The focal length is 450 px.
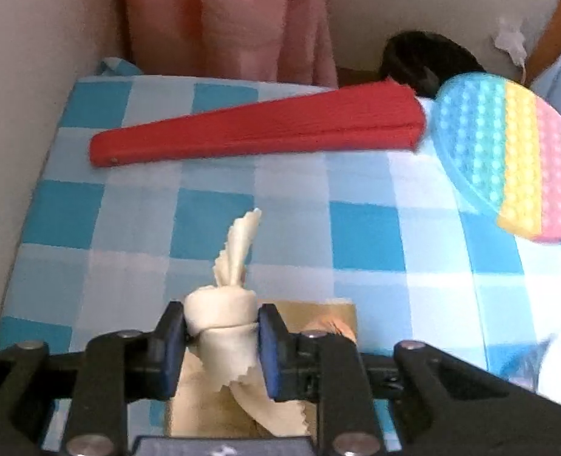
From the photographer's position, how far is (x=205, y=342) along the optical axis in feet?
0.436

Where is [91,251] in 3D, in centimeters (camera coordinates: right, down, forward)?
(-12.8, 1.7, 28.9)

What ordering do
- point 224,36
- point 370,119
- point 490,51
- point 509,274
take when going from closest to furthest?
point 509,274
point 370,119
point 224,36
point 490,51

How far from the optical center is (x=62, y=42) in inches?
12.72

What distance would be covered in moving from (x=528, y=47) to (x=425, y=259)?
1.088 metres

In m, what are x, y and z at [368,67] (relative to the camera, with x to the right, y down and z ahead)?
(0.247, -0.429, 1.160)

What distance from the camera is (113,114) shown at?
13.92 inches

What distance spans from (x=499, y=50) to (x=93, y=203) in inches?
46.81

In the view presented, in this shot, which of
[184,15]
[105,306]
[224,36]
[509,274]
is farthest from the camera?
[184,15]

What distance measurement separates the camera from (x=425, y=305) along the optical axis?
0.305 m

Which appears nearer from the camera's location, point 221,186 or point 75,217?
point 75,217

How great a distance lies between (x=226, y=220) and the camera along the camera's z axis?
318mm

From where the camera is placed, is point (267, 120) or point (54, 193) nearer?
point (54, 193)

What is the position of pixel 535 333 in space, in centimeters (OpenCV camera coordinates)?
(19.8, 8.2, 30.4)

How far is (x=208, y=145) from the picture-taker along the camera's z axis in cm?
33.6

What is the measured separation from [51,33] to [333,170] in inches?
9.81

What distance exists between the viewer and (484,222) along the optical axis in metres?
0.350

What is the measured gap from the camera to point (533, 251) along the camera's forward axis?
343 millimetres

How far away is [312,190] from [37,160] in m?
0.212

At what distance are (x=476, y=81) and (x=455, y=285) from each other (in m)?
0.237

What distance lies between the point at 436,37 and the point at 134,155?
94.6cm

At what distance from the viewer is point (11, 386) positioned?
6.9 centimetres
